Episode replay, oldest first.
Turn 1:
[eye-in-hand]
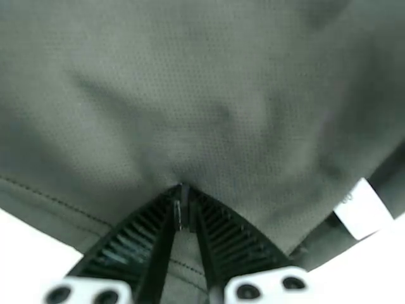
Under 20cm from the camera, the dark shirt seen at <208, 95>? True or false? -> True.
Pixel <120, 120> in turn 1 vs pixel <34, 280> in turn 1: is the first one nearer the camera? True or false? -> True.
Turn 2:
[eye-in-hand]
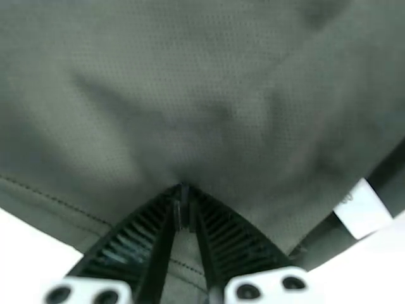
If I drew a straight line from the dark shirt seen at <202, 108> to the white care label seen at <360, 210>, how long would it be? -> Approx. 8.5cm.
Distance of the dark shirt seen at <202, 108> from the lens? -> Approx. 11.3cm.
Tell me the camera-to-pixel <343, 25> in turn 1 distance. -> Approx. 10.3cm.
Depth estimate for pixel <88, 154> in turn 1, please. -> Approx. 11.4cm.
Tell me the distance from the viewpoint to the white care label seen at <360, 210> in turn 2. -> Approx. 13.0cm.
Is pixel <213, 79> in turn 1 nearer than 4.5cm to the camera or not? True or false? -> False.
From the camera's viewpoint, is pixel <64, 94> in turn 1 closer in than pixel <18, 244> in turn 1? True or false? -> True.
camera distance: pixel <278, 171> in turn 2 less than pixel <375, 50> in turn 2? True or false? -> False.
